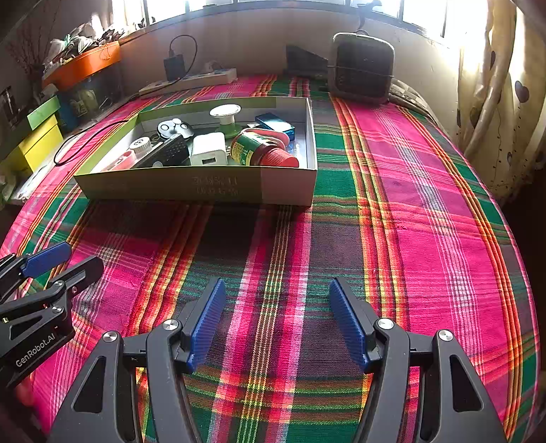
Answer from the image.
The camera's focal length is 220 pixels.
The camera is separated from the black remote seen at (x=167, y=153) by 7 in.
Between the shallow green cardboard box seen at (x=192, y=189) and the blue box seen at (x=275, y=125), the one more in the foreground is the shallow green cardboard box.
As the crow flies, point (x=424, y=111) to the grey heater seen at (x=362, y=67) is 7 in.
Seen from the camera, of the grey heater seen at (x=362, y=67) and the white-topped green stand seen at (x=226, y=115) the further one is the grey heater.
Comparing the red-capped green bottle seen at (x=263, y=150) and point (x=433, y=151), the more distant object is point (x=433, y=151).
The image puts the white charger cube seen at (x=209, y=149) at a depth of 7 in.
Looking at point (x=428, y=333) and point (x=389, y=166), what sits nearer the lens is point (x=428, y=333).
The distance between the camera and point (x=424, y=111) comes out to 13 in.
